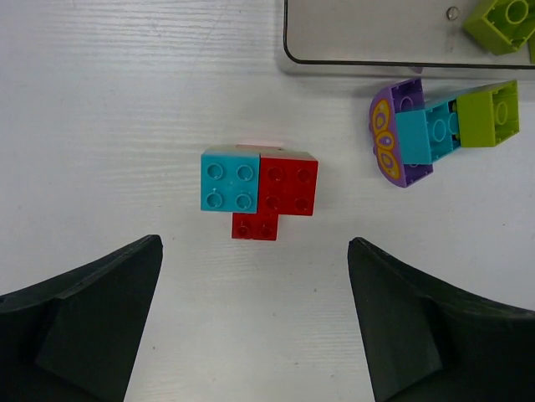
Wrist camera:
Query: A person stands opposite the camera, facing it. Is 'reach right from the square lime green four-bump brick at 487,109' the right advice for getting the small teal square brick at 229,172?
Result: yes
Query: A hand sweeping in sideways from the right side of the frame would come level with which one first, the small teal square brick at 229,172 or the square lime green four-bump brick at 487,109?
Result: the square lime green four-bump brick
